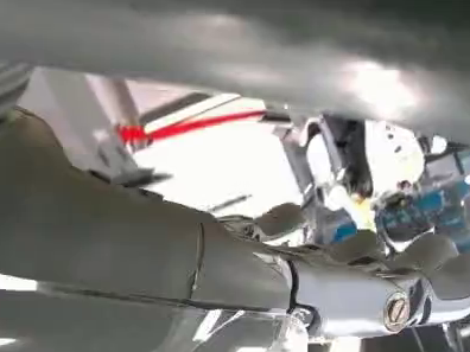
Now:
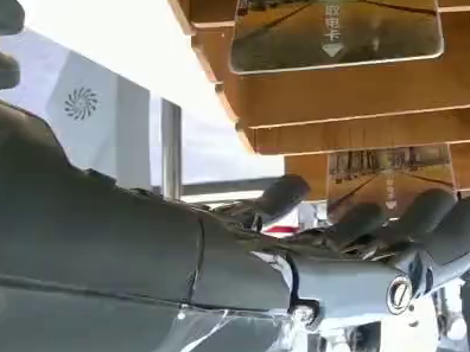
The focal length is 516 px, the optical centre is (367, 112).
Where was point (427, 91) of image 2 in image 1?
out of view
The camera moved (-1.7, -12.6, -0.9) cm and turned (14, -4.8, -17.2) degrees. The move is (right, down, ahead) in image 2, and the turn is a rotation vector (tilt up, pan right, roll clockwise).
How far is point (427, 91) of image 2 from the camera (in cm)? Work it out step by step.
In image 1: out of view, so can't triangulate
Estimated depth ≈ 21.2 cm
